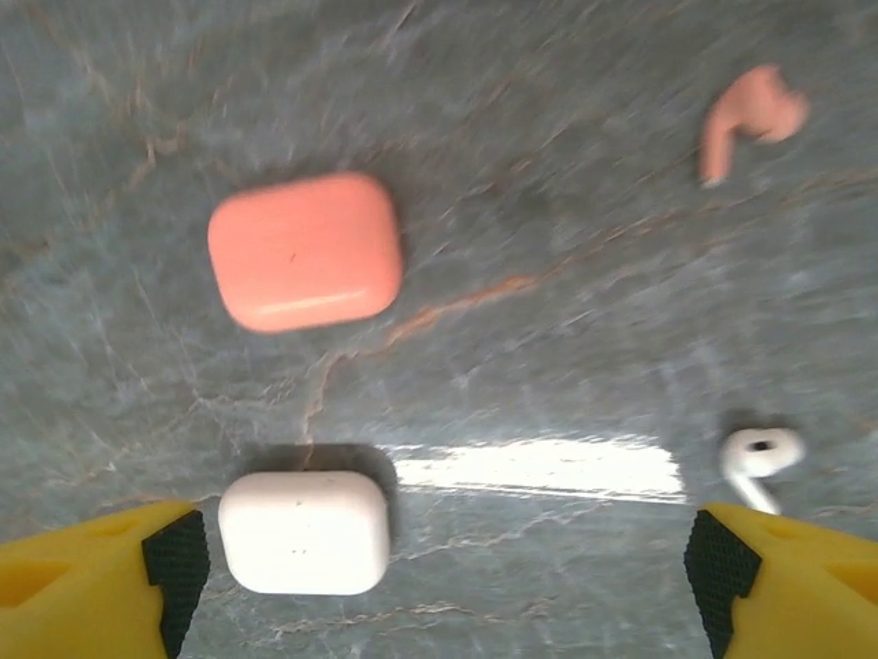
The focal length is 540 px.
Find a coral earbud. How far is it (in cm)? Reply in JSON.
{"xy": [748, 122], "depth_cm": 15.0}
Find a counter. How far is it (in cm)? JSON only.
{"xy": [549, 345], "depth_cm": 17.9}
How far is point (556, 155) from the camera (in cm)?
16.7
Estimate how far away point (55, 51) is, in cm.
17.8
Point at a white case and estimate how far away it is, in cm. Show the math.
Location: (305, 530)
Edge pixels: (221, 533), (388, 533)
Size in the image = 388 - 221 = 167 px
Real size ≈ 5.8 cm
Depth = focal length * real size / size in the image = 540 * 5.8 / 167 = 18.8 cm
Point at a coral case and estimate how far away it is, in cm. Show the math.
Location: (305, 250)
Edge pixels: (214, 272), (399, 236)
Size in the image = sqrt((399 - 214)^2 + (272 - 236)^2) = 188 px
Real size ≈ 5.9 cm
Depth = focal length * real size / size in the image = 540 * 5.9 / 188 = 16.9 cm
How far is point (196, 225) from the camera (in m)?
0.185
